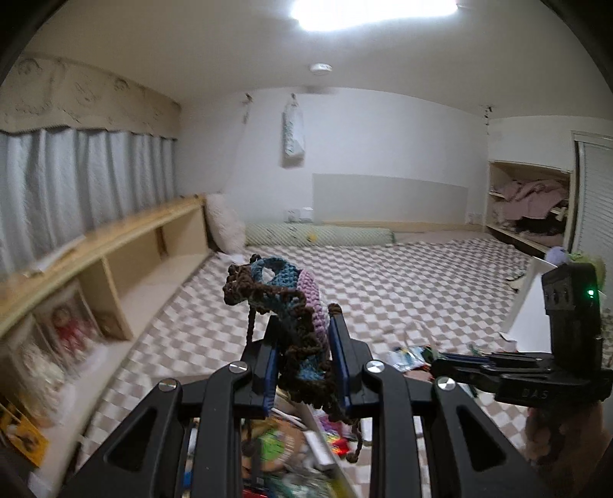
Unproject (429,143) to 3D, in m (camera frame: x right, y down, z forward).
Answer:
(0.838, -0.796, 1.260)

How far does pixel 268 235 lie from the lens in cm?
133.0

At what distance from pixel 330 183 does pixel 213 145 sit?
759mm

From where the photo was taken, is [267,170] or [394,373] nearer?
[394,373]

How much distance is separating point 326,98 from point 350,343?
1.476m

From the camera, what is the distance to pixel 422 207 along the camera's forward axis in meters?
1.432

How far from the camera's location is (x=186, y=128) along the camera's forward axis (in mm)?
1172

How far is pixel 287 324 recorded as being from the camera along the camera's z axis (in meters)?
0.097

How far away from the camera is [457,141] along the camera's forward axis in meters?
1.241

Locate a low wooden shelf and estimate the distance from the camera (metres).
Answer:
[115, 261], 0.704 metres

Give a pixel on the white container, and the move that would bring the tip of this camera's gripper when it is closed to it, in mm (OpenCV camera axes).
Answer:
[318,441], offset (21, 215, 130)

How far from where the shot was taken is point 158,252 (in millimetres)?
1045

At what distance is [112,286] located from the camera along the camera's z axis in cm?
43.4

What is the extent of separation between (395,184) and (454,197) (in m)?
0.503

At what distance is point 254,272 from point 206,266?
1.004 metres

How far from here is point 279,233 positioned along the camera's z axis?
133.7 centimetres

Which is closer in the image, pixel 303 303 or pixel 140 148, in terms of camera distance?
pixel 303 303

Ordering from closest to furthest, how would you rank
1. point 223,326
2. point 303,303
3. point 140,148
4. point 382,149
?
point 303,303 → point 223,326 → point 140,148 → point 382,149

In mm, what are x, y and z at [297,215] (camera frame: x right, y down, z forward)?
(-42, -289, 1431)
